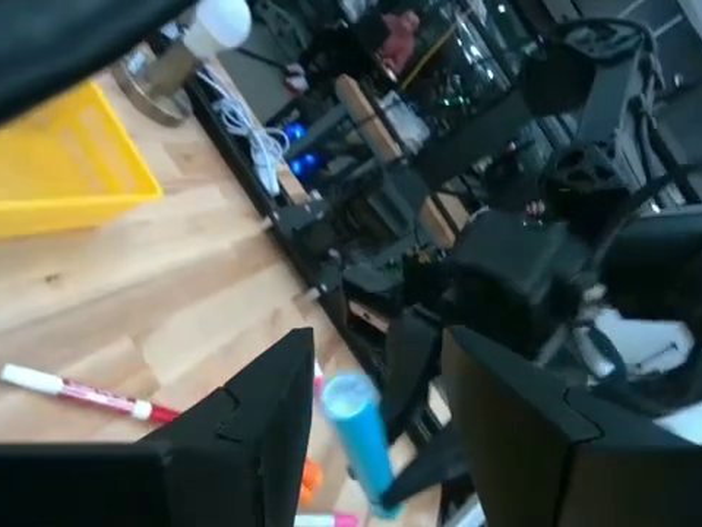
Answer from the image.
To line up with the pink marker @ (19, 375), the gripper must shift left.
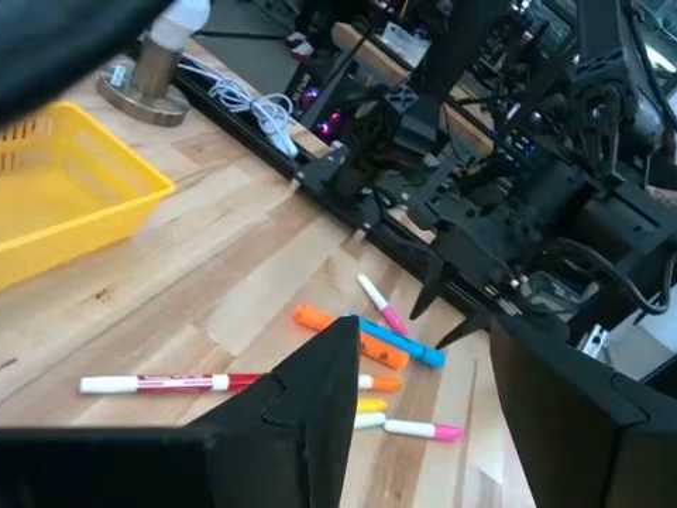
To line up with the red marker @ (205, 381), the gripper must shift left.
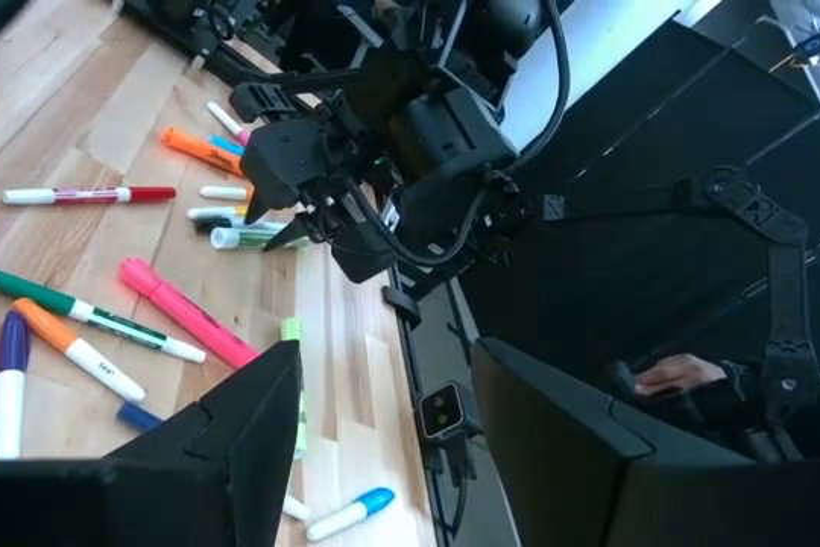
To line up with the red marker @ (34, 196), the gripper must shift left.
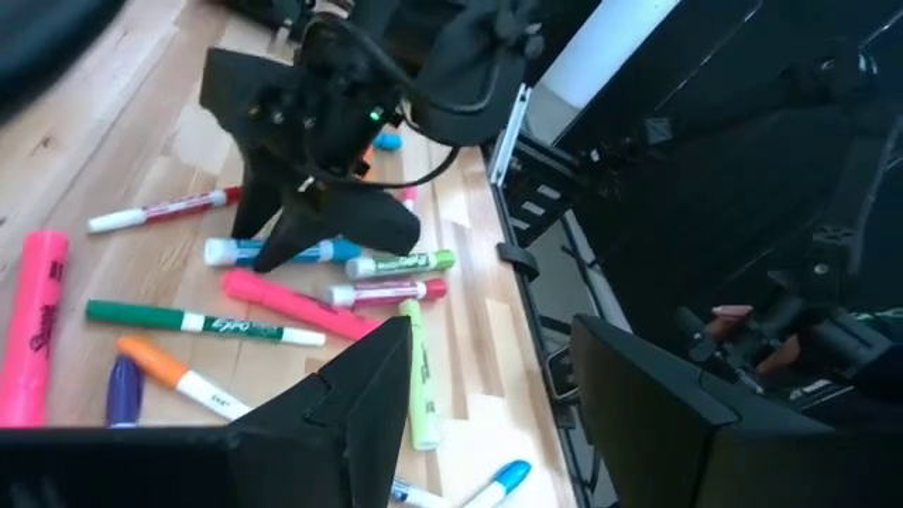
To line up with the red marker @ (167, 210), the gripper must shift left.
